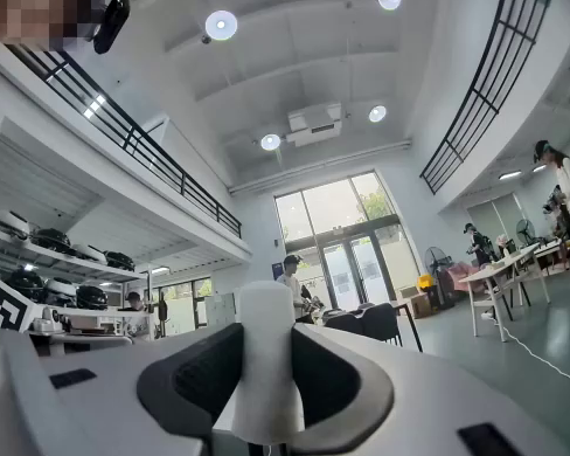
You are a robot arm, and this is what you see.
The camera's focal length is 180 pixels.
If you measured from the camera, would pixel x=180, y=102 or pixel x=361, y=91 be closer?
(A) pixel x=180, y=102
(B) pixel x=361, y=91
(A)
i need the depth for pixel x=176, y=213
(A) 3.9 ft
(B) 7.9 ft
(B)
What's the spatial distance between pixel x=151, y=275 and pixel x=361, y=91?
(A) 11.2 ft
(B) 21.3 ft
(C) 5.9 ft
(B)
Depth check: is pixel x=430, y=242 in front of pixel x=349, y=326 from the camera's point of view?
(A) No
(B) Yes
(A)
